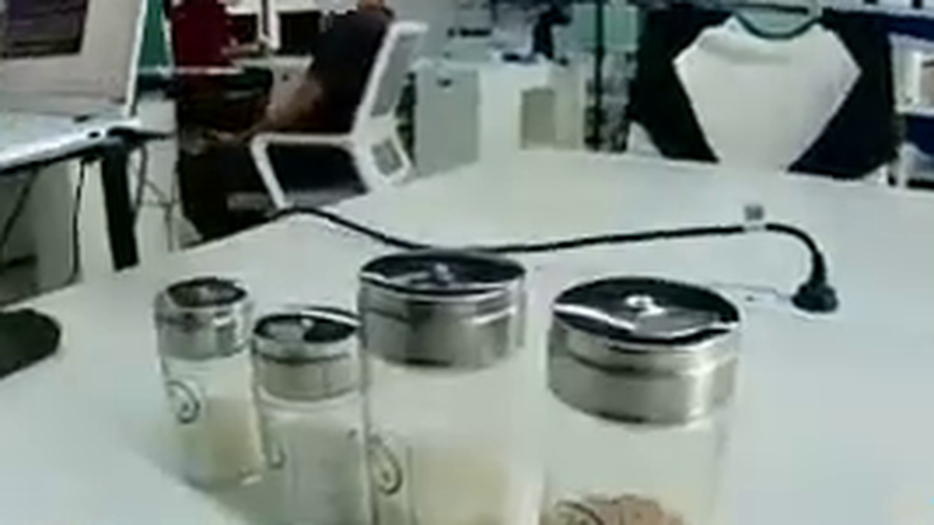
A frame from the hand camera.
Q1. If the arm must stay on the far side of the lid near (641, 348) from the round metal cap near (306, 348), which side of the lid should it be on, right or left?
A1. Right

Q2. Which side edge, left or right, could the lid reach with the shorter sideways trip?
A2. Right

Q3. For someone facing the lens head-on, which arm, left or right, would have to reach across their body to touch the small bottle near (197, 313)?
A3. Left

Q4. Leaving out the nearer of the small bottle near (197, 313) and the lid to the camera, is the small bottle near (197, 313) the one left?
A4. Yes

